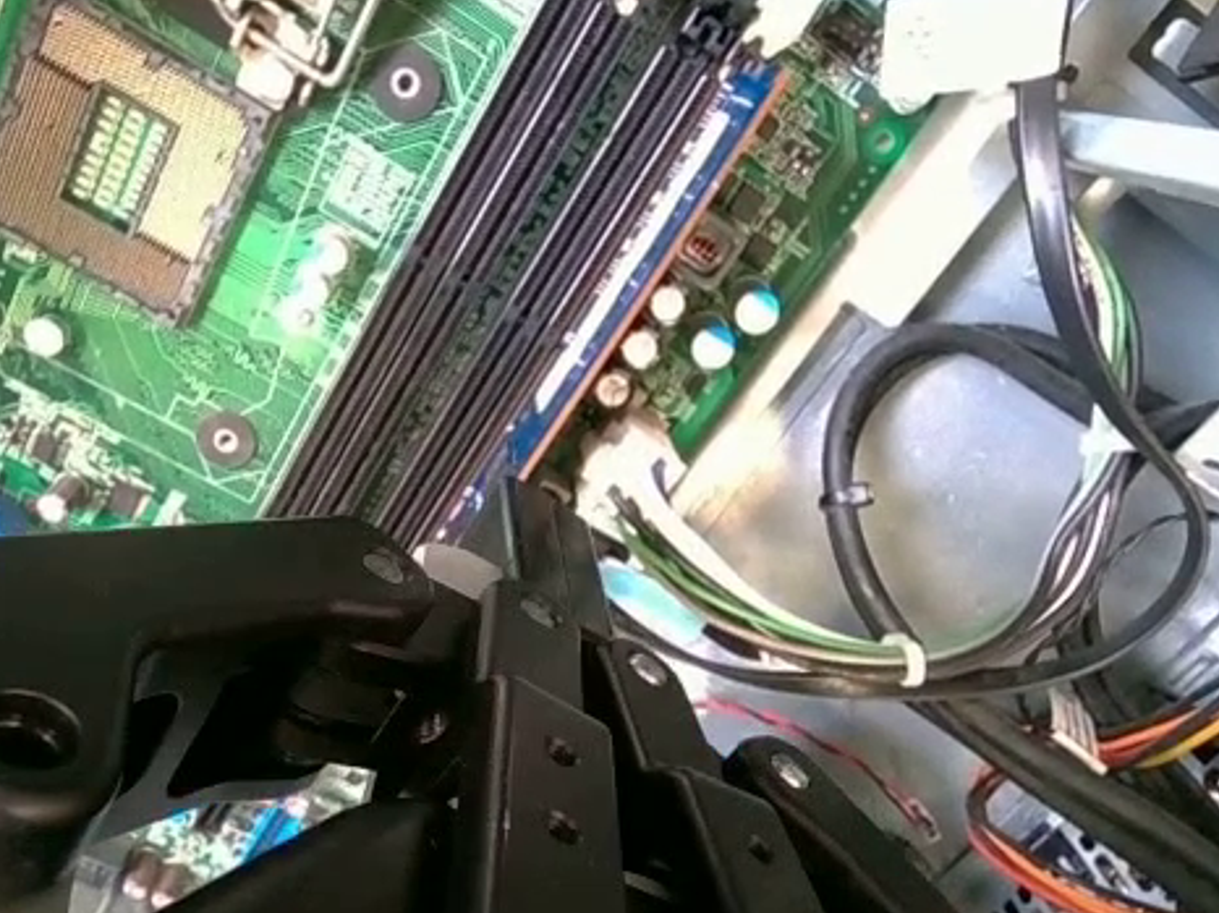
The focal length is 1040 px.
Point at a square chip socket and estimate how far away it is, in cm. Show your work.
Position in the image: (116, 153)
Edges: (4, 91), (234, 222)
Apparent span = sqrt((234 - 4)^2 + (222 - 91)^2) = 265 px
Physical span ≈ 4.3 cm
Depth = focal length * physical span / apparent span = 1040 * 4.3 / 265 = 16.9 cm
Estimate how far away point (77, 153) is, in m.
0.180
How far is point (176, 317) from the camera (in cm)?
19.2
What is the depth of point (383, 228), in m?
0.188
